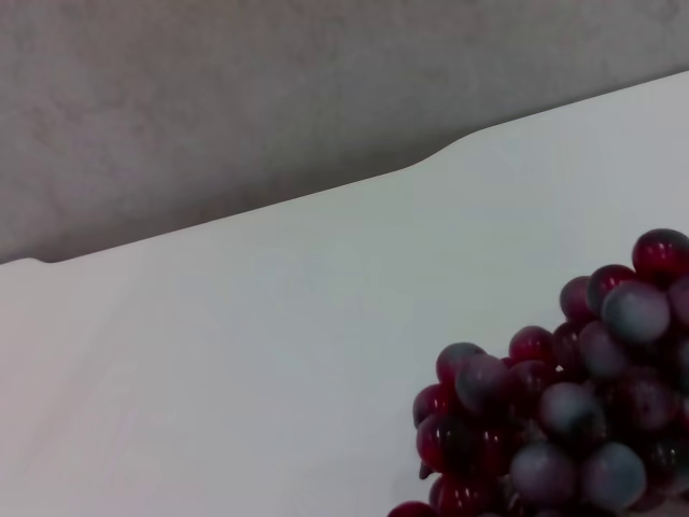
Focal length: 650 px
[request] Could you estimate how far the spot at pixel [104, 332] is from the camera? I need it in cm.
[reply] About 43 cm.
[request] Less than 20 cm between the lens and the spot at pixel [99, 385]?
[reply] No.
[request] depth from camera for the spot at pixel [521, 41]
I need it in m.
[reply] The camera is 0.43 m from the spot at pixel [521, 41].
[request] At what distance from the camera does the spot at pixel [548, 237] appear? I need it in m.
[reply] It's 0.34 m away.
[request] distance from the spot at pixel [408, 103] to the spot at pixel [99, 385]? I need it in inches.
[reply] My estimate is 11 in.
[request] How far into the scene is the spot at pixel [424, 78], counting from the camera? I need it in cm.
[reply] It's about 45 cm away.
